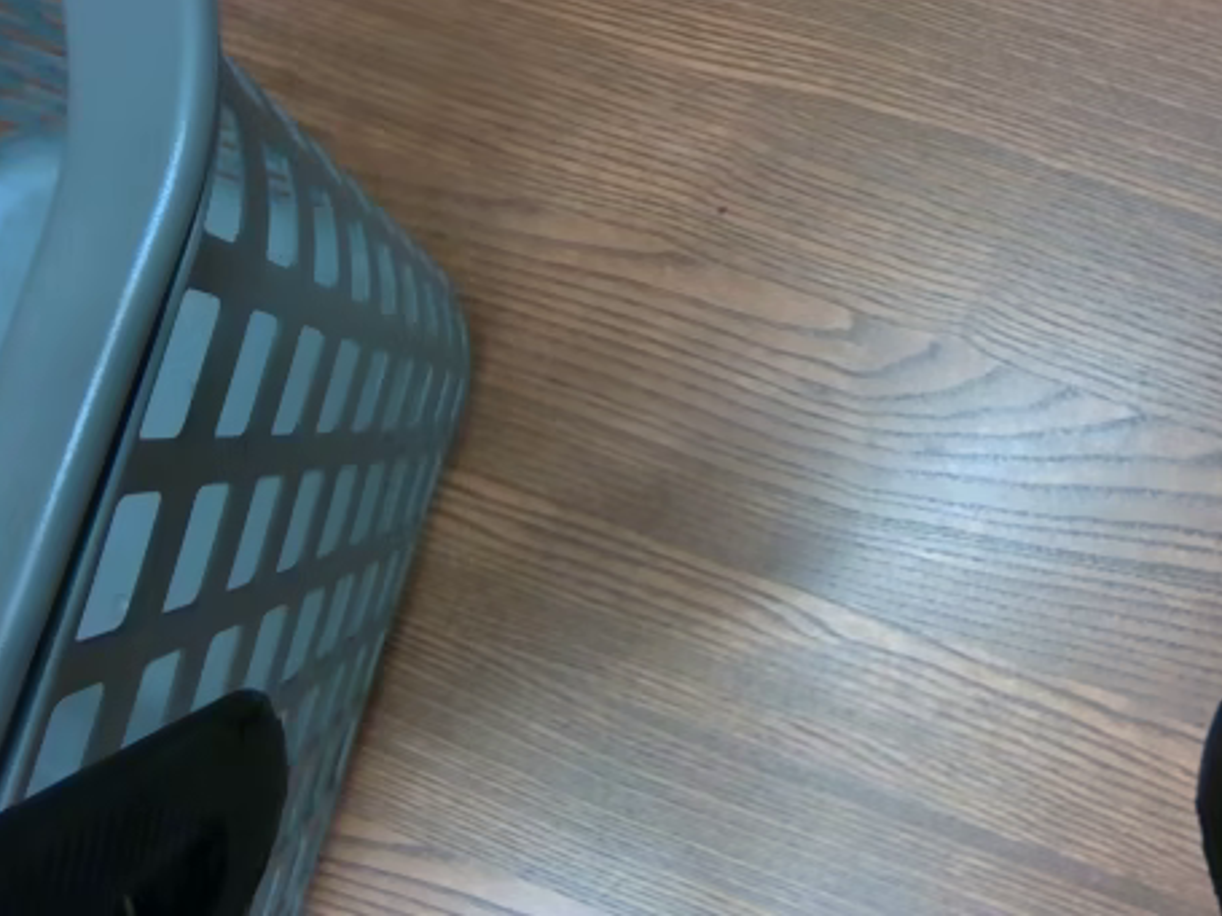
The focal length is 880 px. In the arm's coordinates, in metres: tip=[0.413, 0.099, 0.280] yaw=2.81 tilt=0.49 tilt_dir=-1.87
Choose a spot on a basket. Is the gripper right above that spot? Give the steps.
Basket: pixel (170, 326)
Spot straight below the gripper: (740, 537)
Error right in the image ≈ -0.090 m
Error up in the image ≈ 0.053 m
Image right, in the arm's axes = (cos(yaw), sin(yaw)) = (cos(2.81), sin(2.81)) = (-0.946, 0.326)
Image up, in the arm's axes = (-sin(yaw), cos(yaw)) = (-0.326, -0.946)
Move = error right × image right + error up × image up = -0.090 × (-0.946, 0.326) + 0.053 × (-0.326, -0.946) = (0.068, -0.079) m
Goal = tip + move = (0.413, 0.099) + (0.068, -0.079) = (0.481, 0.020) m
Length of the move = √(0.068² + (-0.079)²) = 0.104 m
Lined up (within 0.02 m)? 0.104 ≥ 0.02, so no
